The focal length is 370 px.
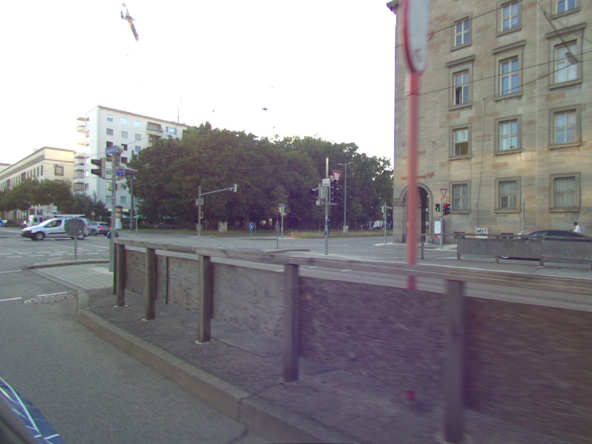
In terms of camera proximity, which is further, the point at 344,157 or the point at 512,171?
the point at 344,157

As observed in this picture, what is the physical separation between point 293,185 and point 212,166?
1548 cm

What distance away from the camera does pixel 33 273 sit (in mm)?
10639

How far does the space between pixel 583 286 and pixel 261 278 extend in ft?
26.8

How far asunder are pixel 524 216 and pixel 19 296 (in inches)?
952

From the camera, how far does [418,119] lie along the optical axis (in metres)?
2.58

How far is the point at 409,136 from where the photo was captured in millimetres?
2597

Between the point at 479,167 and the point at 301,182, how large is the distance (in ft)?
131

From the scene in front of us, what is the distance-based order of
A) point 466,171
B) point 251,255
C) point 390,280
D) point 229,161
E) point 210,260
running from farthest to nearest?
point 229,161 > point 466,171 > point 251,255 > point 210,260 > point 390,280

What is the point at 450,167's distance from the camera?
2816 centimetres

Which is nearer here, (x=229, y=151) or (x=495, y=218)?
(x=495, y=218)

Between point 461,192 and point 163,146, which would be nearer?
point 461,192

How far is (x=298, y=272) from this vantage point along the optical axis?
11.3m

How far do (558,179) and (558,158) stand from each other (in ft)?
4.30

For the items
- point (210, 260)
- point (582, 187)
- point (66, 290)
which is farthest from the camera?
point (582, 187)

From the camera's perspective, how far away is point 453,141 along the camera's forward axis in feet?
92.4

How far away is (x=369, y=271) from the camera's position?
12.0 m

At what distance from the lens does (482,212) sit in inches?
1042

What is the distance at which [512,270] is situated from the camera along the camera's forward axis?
11.5 m

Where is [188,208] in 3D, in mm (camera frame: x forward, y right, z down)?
(52440, -14970, -1867)

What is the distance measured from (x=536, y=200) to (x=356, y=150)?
5382cm

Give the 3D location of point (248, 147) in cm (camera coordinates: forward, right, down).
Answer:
(5813, -744, -1128)

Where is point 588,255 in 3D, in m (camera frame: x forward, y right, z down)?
(11.34, 9.32, 1.05)
